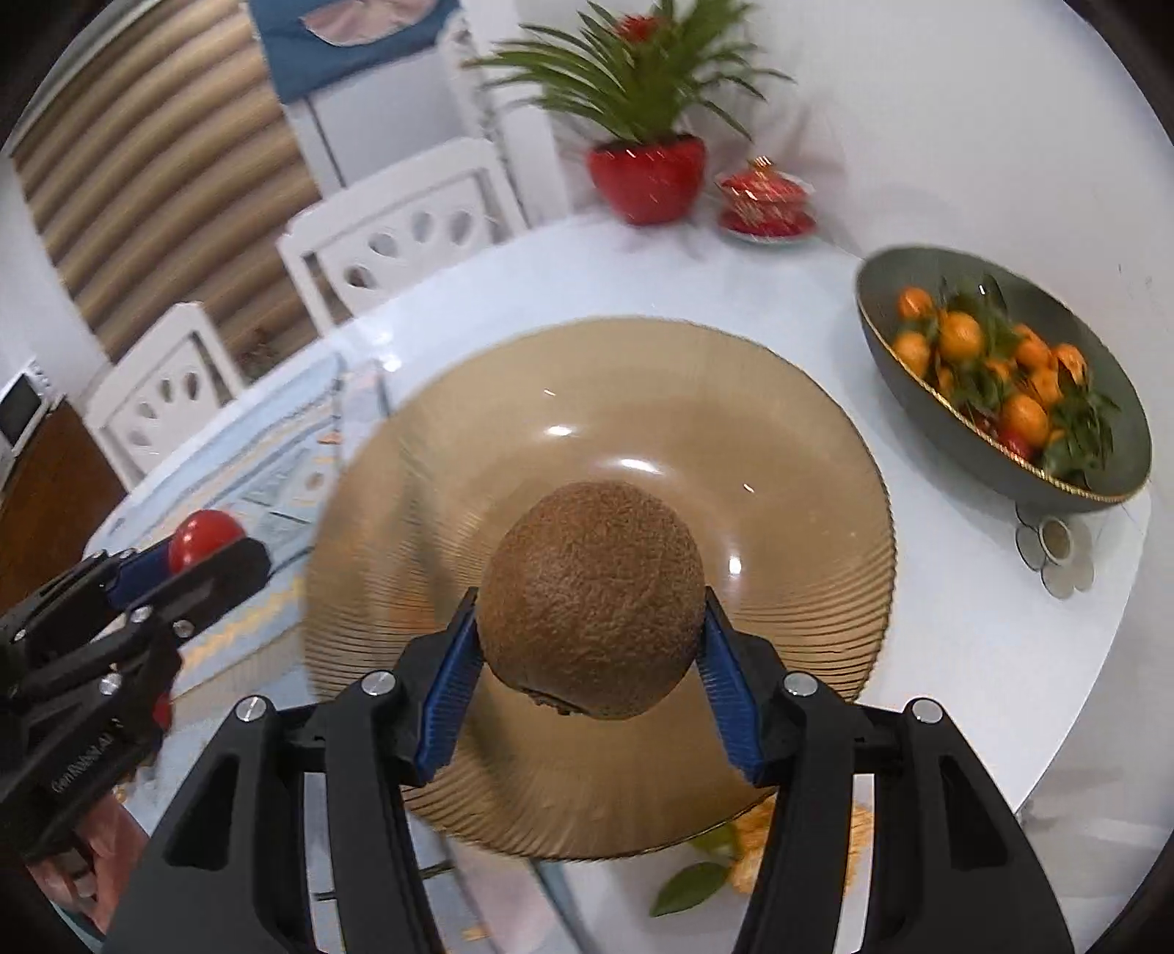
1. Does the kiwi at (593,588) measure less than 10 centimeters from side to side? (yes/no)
yes
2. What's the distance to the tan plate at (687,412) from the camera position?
I'd say 10.1 inches.
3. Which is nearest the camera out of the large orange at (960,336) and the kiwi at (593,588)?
The kiwi, I think.
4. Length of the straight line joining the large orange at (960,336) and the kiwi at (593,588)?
Straight line: 11.7 inches.
